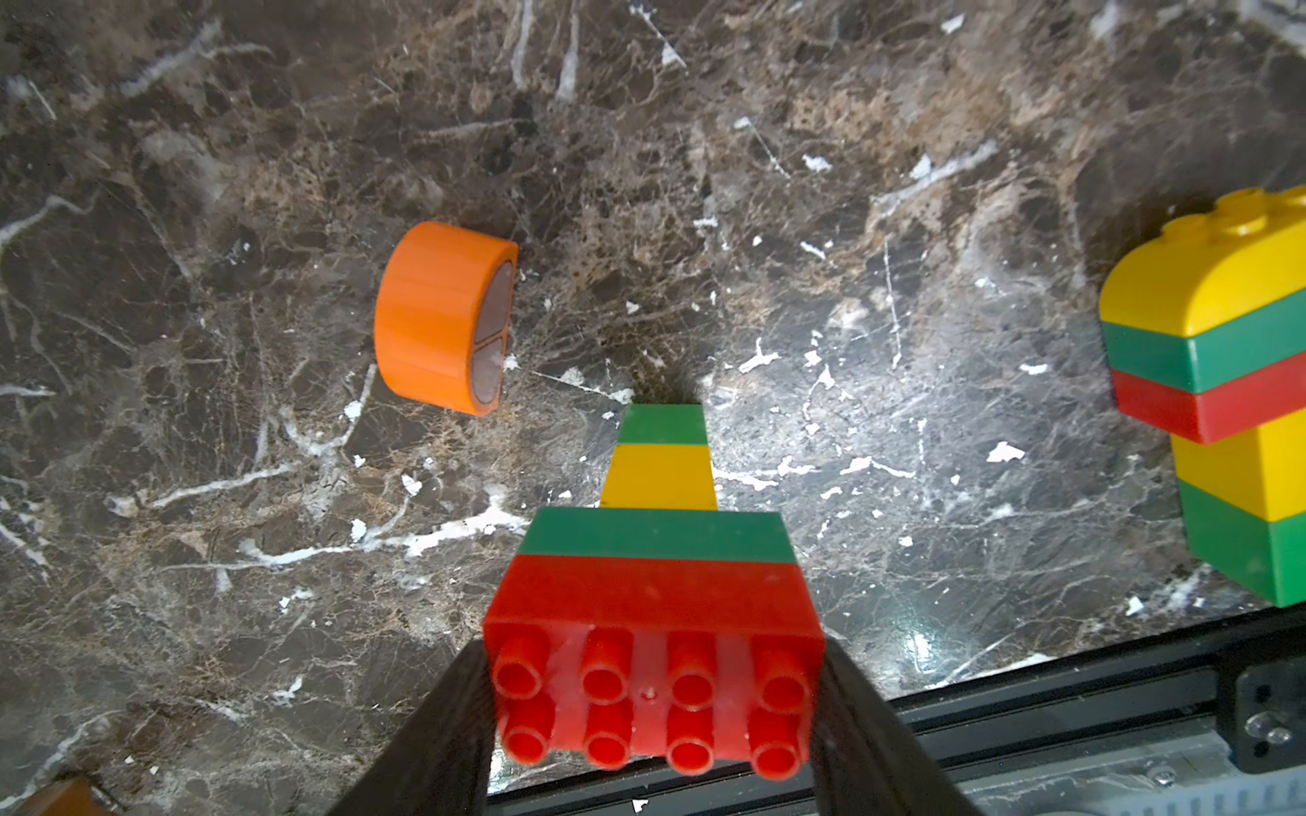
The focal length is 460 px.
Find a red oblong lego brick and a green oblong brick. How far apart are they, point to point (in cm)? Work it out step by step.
Red oblong lego brick: at (1149, 403), depth ≈ 16.3 cm
Green oblong brick: at (568, 531), depth ≈ 11.0 cm
Difference in the image plane ≈ 20.1 cm
Depth difference = 16.3 - 11.0 = 5.3 cm
Straight-line distance = √(difference in the image plane² + depth difference²) = √(20.1² + 5.3²) = 20.8 cm
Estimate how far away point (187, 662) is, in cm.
25.6
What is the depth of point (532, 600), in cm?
9.0
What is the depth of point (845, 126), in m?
0.155
